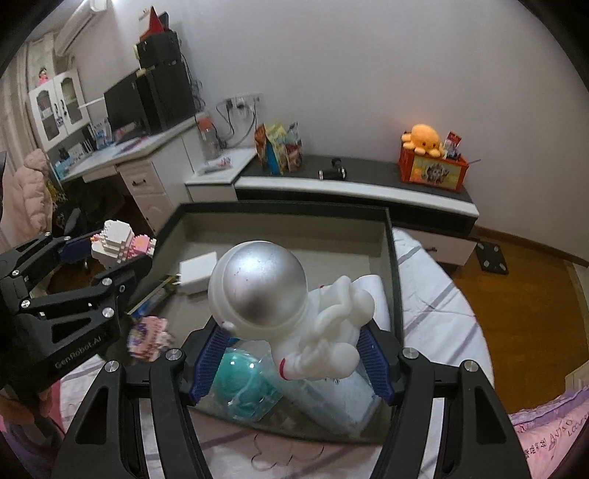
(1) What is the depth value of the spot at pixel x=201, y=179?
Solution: 43 in.
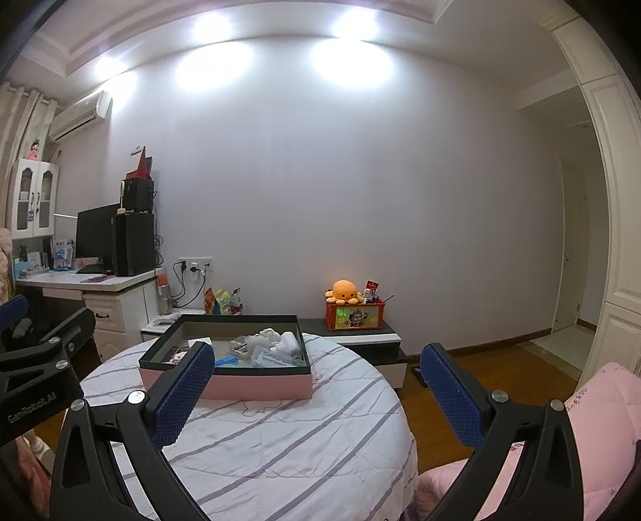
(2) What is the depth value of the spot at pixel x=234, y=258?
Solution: 59 in.
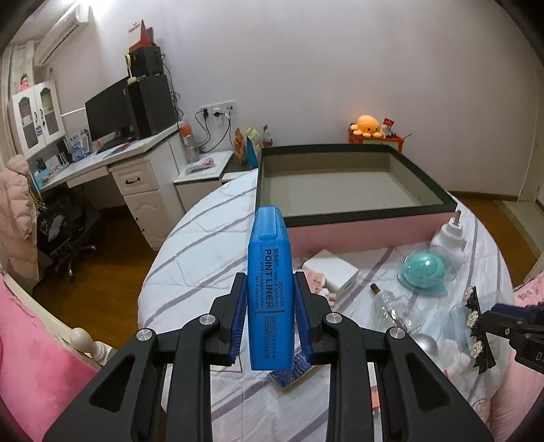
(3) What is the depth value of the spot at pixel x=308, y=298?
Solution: 4 in.
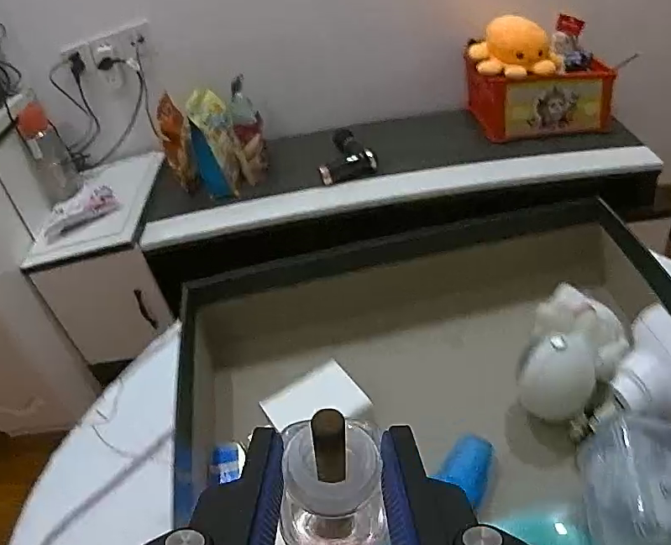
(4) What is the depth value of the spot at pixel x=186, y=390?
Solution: 10 in.
